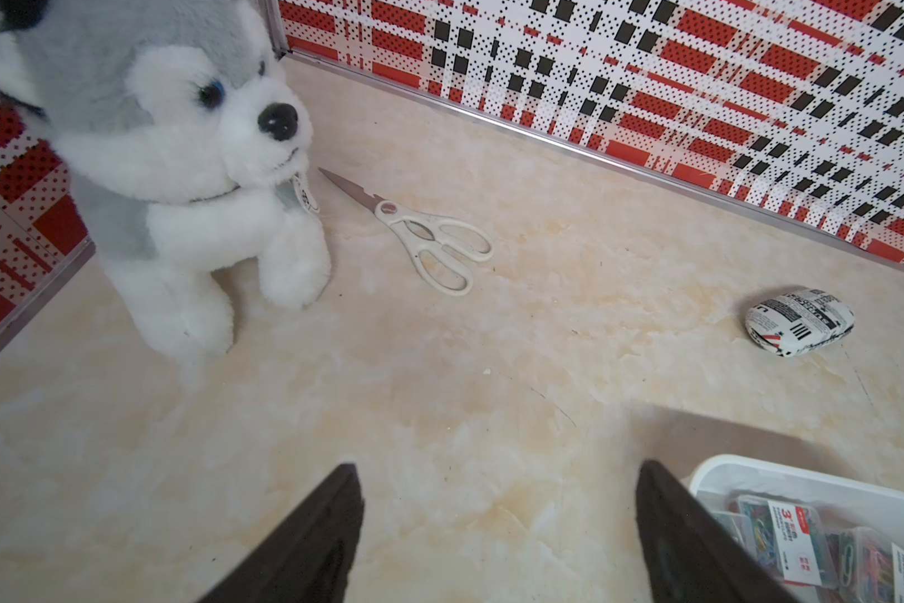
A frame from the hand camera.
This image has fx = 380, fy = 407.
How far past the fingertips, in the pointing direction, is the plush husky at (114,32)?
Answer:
10.0 centimeters
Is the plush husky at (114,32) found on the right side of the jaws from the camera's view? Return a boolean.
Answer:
False
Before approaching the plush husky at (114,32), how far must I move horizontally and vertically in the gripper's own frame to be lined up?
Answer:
Left: 14.3 centimeters, up: 9.9 centimeters
